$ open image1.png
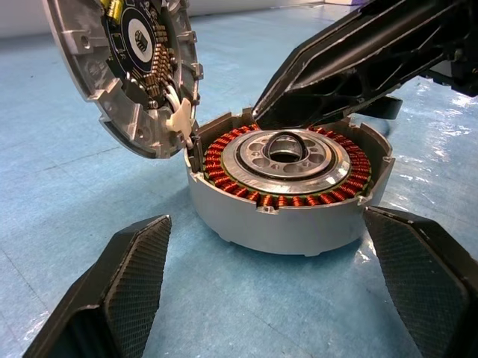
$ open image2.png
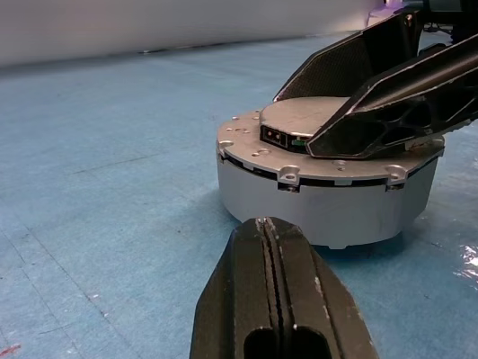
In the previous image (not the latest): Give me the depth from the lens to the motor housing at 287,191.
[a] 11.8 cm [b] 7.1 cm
a
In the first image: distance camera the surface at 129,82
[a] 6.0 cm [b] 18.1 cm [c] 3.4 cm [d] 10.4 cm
d
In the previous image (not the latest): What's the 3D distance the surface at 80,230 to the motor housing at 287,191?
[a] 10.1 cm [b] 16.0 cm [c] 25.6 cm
a
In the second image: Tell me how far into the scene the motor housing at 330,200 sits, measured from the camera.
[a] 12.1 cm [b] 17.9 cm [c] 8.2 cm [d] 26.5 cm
a
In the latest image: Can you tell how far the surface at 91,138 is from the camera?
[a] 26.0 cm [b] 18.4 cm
a
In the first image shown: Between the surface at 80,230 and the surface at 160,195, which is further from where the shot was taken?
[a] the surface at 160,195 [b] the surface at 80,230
a
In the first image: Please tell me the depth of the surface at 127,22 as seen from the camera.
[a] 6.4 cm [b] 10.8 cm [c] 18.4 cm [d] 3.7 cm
b
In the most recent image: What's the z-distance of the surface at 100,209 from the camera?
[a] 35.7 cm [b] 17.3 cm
b
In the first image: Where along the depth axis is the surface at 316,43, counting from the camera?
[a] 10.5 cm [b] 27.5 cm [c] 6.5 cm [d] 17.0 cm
a
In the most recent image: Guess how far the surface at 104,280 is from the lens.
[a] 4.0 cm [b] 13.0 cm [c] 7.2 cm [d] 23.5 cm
b
